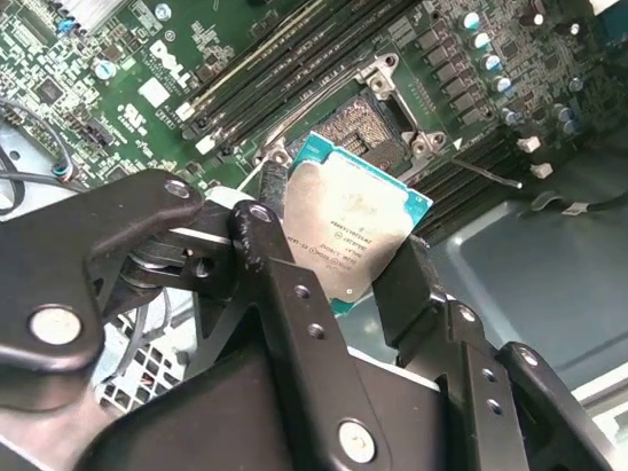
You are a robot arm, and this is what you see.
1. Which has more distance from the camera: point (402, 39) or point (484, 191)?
Point (484, 191)
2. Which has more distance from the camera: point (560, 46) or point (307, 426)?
Point (560, 46)
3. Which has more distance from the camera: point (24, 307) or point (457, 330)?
Point (457, 330)
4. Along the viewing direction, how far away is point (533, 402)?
4.0 inches
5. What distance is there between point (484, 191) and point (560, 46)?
3.7 inches
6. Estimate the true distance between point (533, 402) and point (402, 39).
8.3 inches
